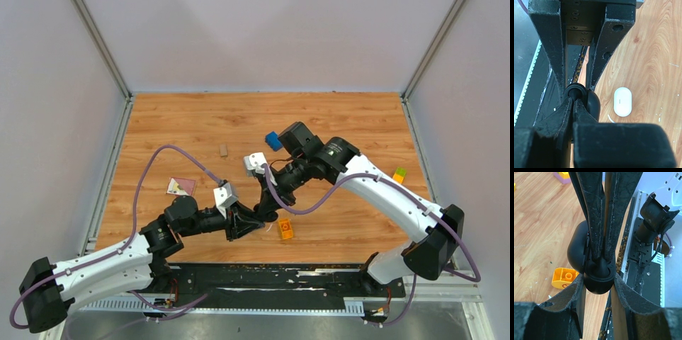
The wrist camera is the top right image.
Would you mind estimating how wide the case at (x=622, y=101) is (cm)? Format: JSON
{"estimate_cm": 4.0}

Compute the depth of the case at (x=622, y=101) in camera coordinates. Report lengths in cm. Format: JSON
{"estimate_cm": 33.9}

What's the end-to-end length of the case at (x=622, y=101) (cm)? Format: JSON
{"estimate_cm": 6.7}

